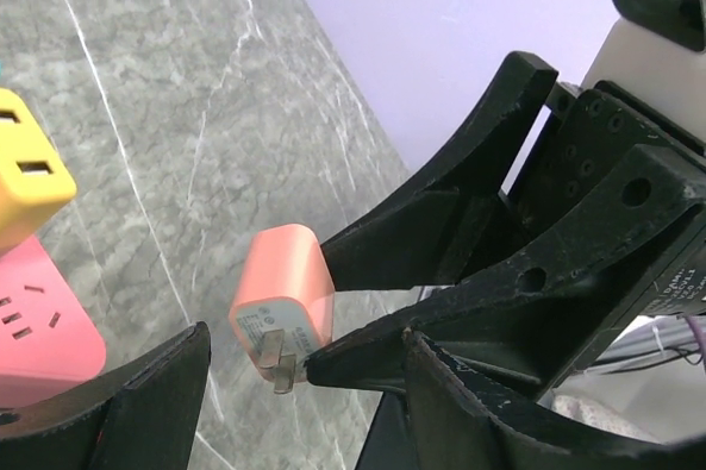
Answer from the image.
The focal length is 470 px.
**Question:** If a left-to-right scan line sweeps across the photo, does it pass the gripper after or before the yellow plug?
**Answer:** After.

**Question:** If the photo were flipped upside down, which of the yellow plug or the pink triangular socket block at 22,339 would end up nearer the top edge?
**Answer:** The pink triangular socket block.

